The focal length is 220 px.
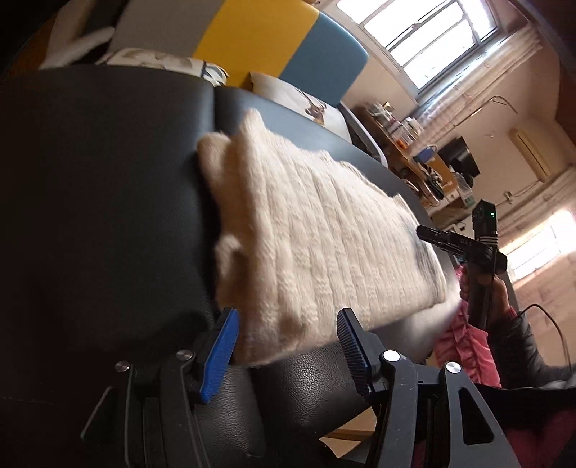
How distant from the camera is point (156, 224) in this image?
15.6 cm

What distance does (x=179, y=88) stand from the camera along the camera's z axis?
0.268 meters

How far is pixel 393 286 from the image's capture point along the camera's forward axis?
24.0cm

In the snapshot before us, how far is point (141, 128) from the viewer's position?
0.188 m

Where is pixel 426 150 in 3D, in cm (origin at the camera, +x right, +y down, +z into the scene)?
(130.8, -95.3, 163.5)

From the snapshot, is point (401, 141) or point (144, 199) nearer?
point (144, 199)

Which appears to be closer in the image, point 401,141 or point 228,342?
point 228,342

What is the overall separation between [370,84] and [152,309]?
65.90 inches

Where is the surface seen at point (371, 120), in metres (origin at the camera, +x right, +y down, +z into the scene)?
(0.556, -0.870, 1.215)

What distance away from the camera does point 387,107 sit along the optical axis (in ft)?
4.064

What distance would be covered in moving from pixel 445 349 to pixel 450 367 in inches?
51.65

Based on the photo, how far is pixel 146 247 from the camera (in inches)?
5.64

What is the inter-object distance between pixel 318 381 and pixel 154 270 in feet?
0.542

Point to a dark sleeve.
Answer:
(518, 350)

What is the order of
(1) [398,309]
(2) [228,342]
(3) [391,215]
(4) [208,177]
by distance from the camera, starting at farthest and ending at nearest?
(3) [391,215] > (1) [398,309] > (4) [208,177] > (2) [228,342]

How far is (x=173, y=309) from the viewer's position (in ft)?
0.441

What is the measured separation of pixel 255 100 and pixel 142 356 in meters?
0.451

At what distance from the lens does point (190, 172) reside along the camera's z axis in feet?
0.654
